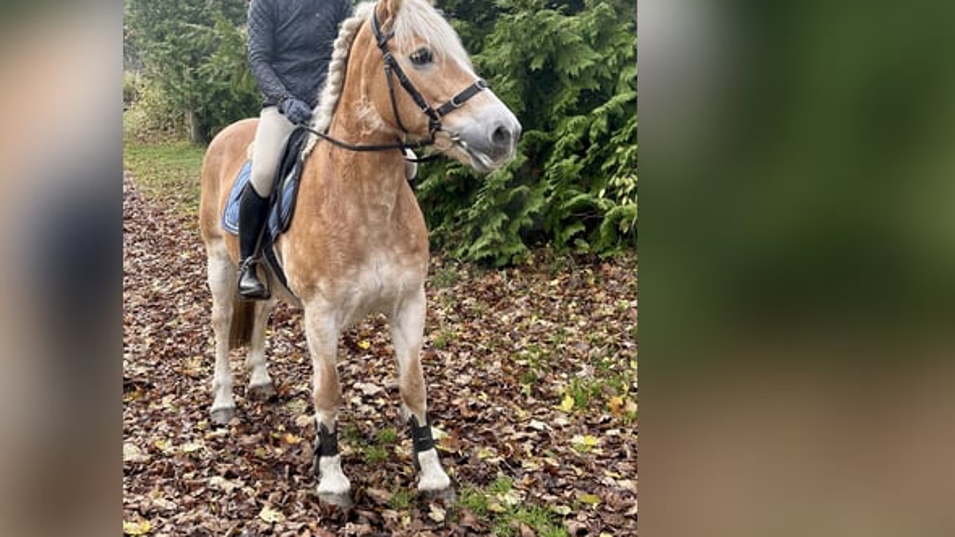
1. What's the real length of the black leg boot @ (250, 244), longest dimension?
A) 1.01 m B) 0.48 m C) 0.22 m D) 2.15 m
B)
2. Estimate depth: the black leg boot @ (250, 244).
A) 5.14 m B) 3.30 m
B)
